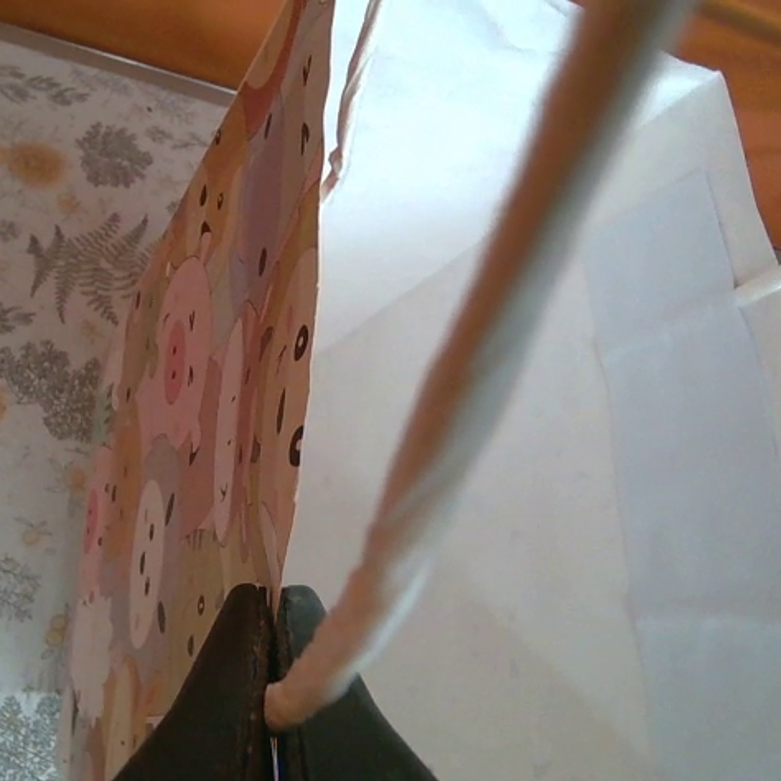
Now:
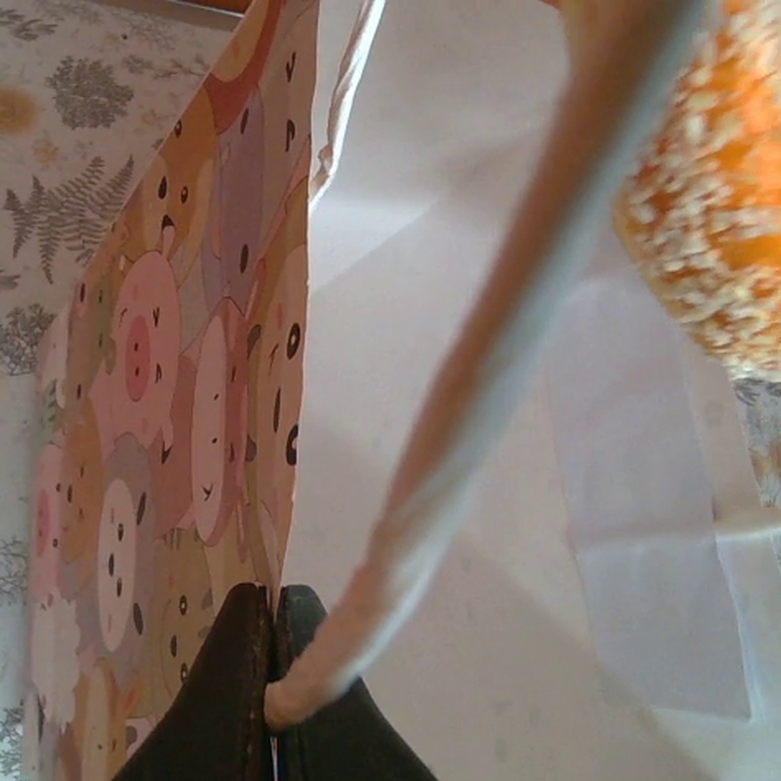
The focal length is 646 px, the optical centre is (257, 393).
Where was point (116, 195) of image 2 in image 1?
[129, 248]
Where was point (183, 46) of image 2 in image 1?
[201, 122]
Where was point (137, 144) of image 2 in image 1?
[153, 204]
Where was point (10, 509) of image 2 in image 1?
[5, 528]
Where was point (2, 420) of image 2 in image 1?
[6, 445]
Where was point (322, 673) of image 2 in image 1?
on the gripper
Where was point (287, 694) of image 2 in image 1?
on the gripper
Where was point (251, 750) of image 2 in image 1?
on the gripper
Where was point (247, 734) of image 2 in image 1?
on the gripper
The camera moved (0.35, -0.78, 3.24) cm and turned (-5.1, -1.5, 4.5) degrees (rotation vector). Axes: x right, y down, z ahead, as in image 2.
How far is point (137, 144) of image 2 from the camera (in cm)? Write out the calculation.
Match in image 1: (153, 204)
Lens distortion: small
With the camera's turn undone = (153, 204) rotated by (5.1, 1.5, -4.5) degrees = (150, 149)
Shift in x = 150 - 137 = 13 px
Pixels from centre = 150 - 257 = -107 px
Depth = (focal length * move right - pixels from centre * move ahead) / shift = (646 * 0.35 - (-107) * 3.24) / 13 = (226.1 - (-346.68)) / 13 = 572.78 / 13 = 44.1 cm
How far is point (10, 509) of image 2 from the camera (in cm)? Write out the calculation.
Match in image 1: (5, 528)
Lens distortion: small
With the camera's turn undone = (5, 528) rotated by (5.1, 1.5, -4.5) degrees = (37, 486)
Shift in x = 37 - 10 = 27 px
Pixels from centre = 37 - 257 = -220 px
Depth = (focal length * move right - pixels from centre * move ahead) / shift = (646 * 0.35 - (-220) * 3.24) / 27 = (226.1 - (-712.8)) / 27 = 938.9 / 27 = 34.8 cm
